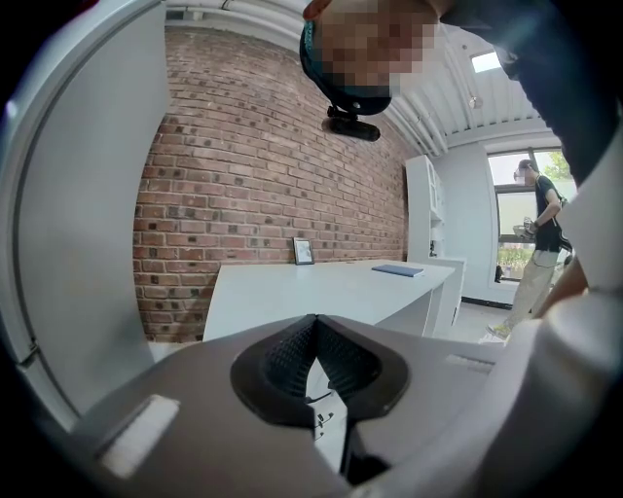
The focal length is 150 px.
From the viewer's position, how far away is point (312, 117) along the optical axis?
32.21 inches

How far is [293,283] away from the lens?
17.19 inches

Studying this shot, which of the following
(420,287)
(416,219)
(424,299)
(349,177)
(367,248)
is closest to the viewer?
(420,287)

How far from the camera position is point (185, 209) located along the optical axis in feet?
1.632

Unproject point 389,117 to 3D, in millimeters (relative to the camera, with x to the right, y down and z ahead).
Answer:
(959, -1653, 1414)

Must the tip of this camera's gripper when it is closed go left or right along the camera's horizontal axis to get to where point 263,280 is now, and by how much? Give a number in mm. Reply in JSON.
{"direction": "left", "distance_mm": 174}

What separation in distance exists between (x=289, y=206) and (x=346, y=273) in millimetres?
458

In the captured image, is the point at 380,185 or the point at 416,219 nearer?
the point at 380,185

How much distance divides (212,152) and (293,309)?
75.8 centimetres

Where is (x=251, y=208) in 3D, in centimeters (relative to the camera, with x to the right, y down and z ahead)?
(-30.8, -17.4, 66.2)

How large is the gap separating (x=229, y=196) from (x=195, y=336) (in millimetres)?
689

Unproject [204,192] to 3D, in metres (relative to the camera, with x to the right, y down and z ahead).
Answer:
(-0.490, -0.233, 0.538)

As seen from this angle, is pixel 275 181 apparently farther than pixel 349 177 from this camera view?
No

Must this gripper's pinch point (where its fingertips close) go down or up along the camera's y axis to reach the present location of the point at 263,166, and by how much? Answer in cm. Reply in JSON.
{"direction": "up", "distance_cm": 45.3}

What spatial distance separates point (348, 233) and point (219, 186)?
82.9 centimetres

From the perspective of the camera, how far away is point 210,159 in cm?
53.4

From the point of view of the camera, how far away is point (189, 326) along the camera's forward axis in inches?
19.88

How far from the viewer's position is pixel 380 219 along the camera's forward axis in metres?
1.253

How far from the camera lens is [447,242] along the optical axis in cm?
190.5

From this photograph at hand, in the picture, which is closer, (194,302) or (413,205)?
(194,302)

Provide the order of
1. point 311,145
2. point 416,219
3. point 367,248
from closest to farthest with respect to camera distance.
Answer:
point 311,145 → point 367,248 → point 416,219

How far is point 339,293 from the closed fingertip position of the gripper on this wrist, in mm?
277

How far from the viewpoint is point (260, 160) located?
0.664 m

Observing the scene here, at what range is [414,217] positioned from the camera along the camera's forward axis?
1.409 m

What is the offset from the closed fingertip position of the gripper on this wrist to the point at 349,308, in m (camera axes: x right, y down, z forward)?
(0.062, 0.079, 0.172)

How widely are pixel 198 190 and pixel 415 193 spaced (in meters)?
1.862

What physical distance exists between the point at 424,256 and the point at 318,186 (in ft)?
4.227
